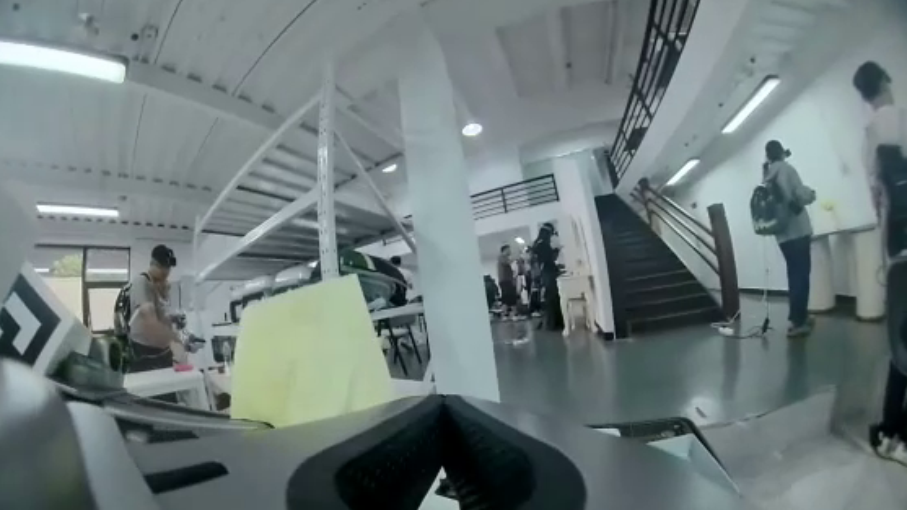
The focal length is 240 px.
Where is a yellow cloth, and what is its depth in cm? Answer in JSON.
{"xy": [287, 342], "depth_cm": 13.2}
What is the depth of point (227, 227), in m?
1.61
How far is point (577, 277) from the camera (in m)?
2.95
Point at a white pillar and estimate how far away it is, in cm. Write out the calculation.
Position in the image: (450, 285)
Edge pixels: (412, 216), (470, 208)
Span in the image = √((470 - 412)² + (216 - 208)²) = 59 px
Physical span ≈ 27.7 cm
Depth = focal length · physical span / span in the image = 240 · 27.7 / 59 = 112.7 cm
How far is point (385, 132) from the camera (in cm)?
109.5
